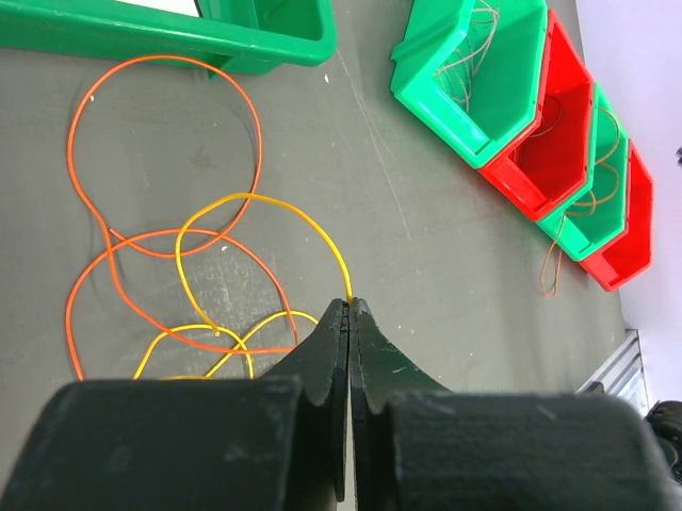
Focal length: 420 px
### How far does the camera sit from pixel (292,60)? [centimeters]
Its depth is about 23.4cm.

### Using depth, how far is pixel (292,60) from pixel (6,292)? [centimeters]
Around 18.5cm, point to point.

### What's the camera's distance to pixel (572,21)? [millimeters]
Depth: 690mm.

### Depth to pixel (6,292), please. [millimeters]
About 189mm.

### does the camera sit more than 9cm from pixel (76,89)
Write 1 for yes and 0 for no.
1

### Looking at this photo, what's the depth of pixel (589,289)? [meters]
Looks like 0.637m.

